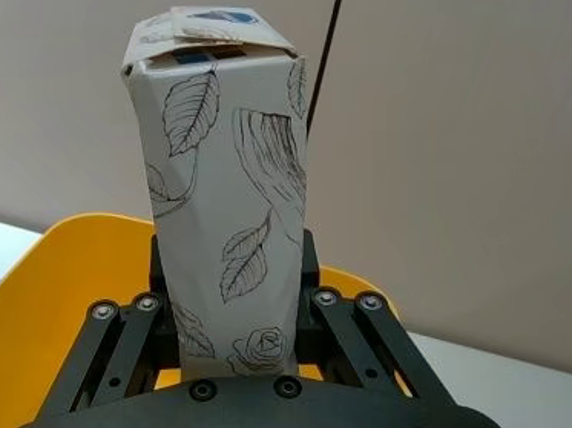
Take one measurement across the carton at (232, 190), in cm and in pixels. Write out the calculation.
Actual size ≈ 3.1 cm
Endpoints: (151, 195), (305, 186)
Apparent size = √((305 − 151)² + (195 − 186)²) = 154 px
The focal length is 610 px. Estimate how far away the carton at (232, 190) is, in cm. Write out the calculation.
Distance = focal length × actual size / apparent size = 610 × 3.1 / 154 = 12.3 cm
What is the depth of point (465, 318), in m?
0.494
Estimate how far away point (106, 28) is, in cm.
43.6
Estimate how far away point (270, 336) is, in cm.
13.9
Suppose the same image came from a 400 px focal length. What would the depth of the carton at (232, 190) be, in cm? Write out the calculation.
Distance = focal length × actual size / apparent size = 400 × 3.1 / 154 = 8.1 cm
